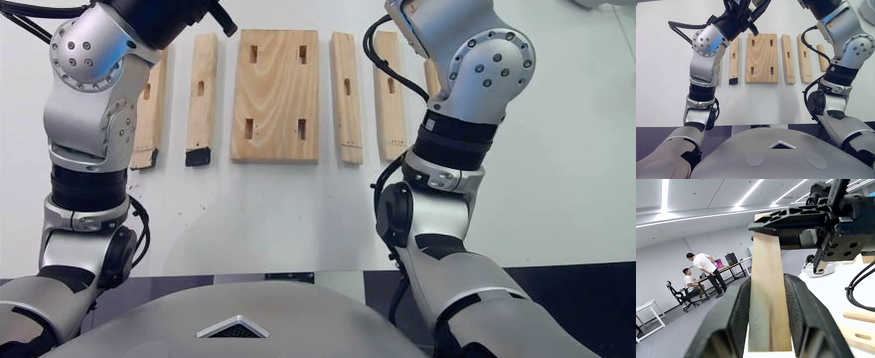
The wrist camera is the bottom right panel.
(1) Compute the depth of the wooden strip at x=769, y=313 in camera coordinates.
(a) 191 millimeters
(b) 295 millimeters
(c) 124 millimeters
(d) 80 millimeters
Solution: (d) 80 millimeters
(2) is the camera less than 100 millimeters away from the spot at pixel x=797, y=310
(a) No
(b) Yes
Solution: (b) Yes
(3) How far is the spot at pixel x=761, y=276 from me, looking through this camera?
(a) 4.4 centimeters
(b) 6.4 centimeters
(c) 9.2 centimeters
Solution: (c) 9.2 centimeters
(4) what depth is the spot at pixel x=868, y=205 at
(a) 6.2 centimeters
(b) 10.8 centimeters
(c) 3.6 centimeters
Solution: (b) 10.8 centimeters
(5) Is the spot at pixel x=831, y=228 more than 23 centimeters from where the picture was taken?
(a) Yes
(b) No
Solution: (b) No
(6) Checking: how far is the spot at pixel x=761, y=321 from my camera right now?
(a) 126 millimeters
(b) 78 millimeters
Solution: (b) 78 millimeters
